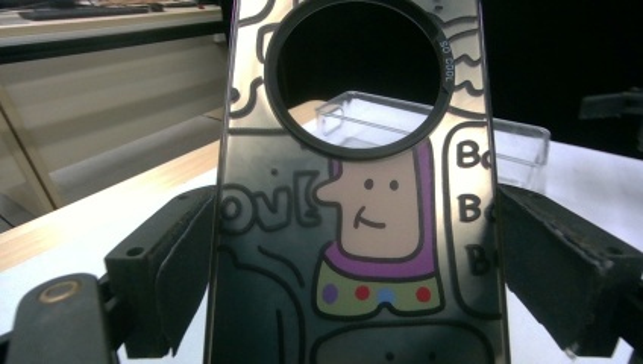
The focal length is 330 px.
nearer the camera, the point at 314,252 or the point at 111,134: point at 314,252
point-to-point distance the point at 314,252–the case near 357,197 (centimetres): 1.7
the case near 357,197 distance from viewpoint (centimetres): 8.1
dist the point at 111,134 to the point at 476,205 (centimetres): 161.8
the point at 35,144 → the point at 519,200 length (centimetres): 154.6
